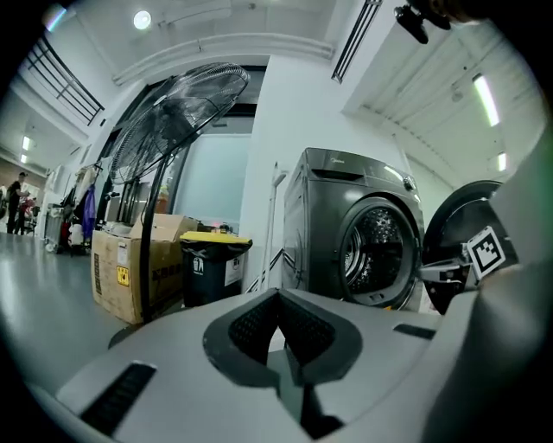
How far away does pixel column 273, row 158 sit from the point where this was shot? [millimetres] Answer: Roughly 1216 mm
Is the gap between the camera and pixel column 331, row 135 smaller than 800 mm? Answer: Nope
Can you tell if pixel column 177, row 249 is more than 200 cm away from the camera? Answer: Nope
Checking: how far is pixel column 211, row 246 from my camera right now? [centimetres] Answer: Roughly 68.1 cm
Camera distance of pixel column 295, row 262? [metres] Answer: Roughly 0.481 m
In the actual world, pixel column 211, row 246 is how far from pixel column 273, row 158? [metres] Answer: Roughly 0.998 m
